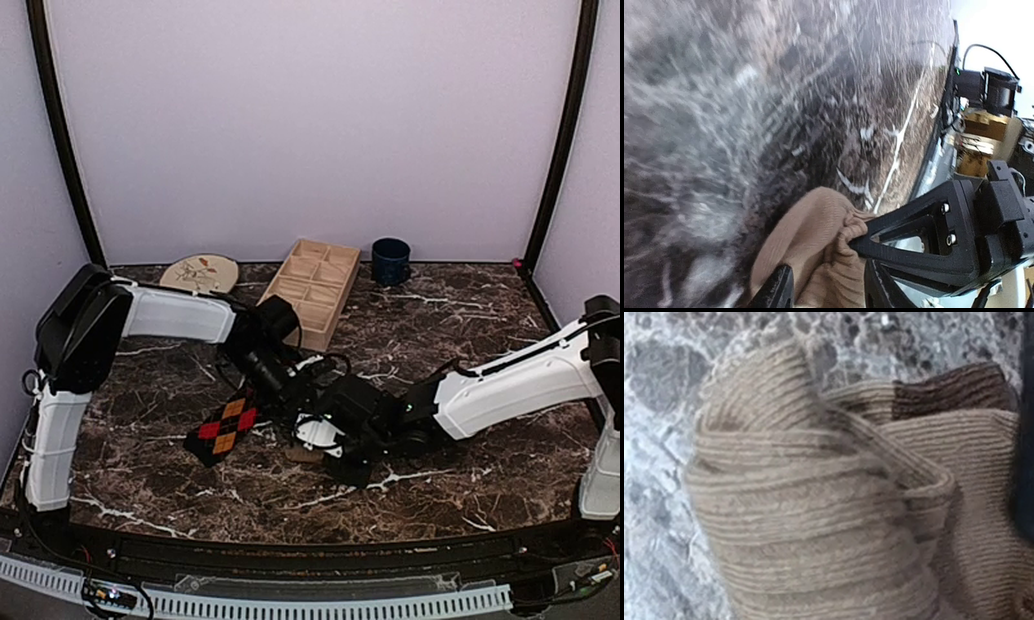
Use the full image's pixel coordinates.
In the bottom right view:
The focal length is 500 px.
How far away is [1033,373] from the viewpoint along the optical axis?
80 millimetres

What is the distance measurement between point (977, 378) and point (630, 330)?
0.252 ft

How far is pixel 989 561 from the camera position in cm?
9.7

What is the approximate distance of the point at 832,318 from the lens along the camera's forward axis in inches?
4.16

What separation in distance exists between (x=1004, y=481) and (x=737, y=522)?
0.059 metres

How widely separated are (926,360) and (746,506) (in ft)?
0.191

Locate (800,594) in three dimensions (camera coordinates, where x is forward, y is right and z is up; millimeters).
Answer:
(67, -4, -18)

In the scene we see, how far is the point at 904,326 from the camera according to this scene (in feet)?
0.353

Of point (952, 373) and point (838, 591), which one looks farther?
point (952, 373)

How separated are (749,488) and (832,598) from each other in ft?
0.063

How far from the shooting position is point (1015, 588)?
9.7cm

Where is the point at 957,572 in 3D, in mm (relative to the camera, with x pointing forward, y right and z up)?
(95, 25, -21)

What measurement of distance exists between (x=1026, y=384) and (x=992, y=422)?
22mm

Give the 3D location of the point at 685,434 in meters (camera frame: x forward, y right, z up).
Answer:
(0.100, -0.030, 0.007)

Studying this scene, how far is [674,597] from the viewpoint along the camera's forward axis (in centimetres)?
9.7

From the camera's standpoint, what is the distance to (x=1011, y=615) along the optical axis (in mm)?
96

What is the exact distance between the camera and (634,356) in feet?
0.328

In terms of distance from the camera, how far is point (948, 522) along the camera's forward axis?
3.77 inches

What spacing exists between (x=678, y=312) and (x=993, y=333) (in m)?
0.071

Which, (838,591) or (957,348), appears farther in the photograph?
(957,348)
